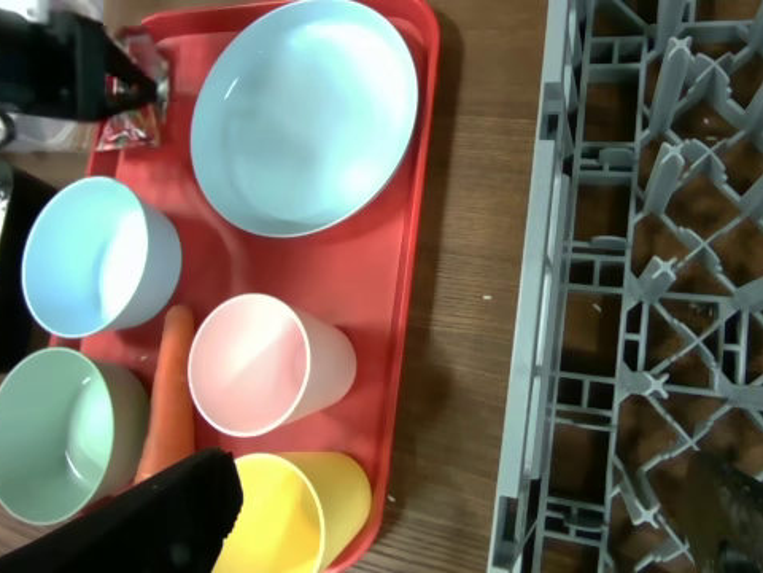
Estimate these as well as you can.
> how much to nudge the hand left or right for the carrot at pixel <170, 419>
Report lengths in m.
0.198 meters left
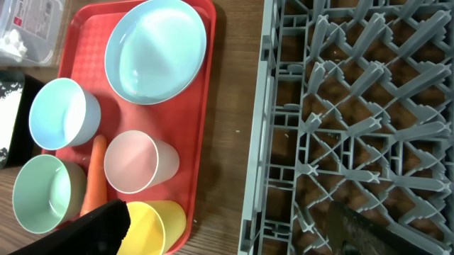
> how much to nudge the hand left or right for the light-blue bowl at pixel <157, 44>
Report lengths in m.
0.117 meters left
